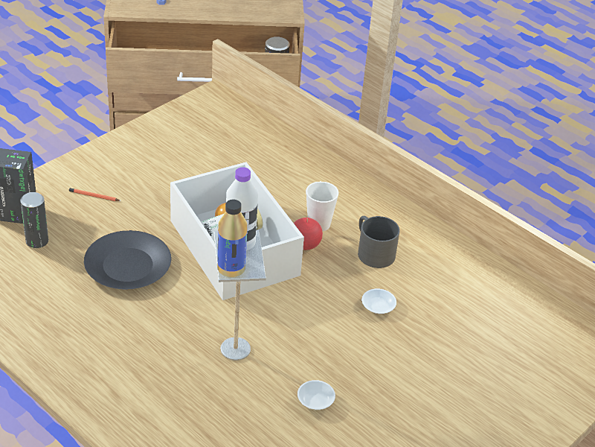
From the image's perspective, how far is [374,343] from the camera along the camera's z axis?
8.226ft

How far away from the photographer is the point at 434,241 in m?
2.778

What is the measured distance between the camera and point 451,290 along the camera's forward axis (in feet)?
8.695

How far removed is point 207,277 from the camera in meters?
2.630

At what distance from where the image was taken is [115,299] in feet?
8.393

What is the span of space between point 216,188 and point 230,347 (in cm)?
47.2

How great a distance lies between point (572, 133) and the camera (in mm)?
4566

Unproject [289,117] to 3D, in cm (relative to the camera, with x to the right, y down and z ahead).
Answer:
(-2.1, -28.7, 308.5)

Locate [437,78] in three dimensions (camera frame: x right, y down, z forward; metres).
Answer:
(0.592, -0.611, 4.808)

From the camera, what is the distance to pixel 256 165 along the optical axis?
9.707ft

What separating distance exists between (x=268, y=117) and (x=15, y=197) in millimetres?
769

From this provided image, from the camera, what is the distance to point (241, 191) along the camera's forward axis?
2.201m

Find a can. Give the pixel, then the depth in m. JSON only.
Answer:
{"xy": [34, 220], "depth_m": 2.607}

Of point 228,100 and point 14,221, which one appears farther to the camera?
point 228,100

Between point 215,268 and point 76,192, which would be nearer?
point 215,268

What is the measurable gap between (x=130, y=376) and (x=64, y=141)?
209.7 cm

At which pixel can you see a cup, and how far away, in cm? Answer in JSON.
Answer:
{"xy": [321, 203], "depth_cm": 270.3}

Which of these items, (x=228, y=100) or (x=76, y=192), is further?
(x=228, y=100)

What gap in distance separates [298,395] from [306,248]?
45.0cm
